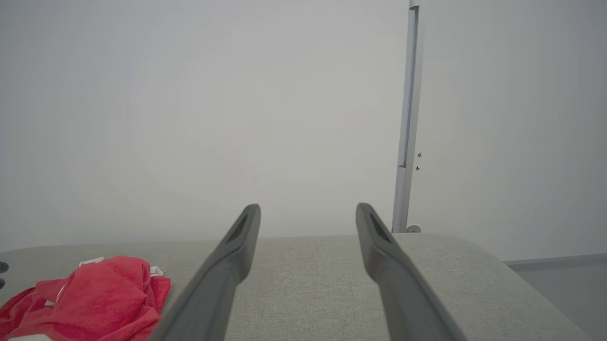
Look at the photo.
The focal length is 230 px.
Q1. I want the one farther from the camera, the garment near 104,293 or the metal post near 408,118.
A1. the metal post

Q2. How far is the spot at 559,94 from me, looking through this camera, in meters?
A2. 0.631m

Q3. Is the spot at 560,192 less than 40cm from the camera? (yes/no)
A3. no

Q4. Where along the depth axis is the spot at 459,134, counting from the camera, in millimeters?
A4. 655mm

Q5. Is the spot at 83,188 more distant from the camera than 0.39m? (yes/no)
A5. yes

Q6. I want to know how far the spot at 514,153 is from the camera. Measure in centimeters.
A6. 67.6cm

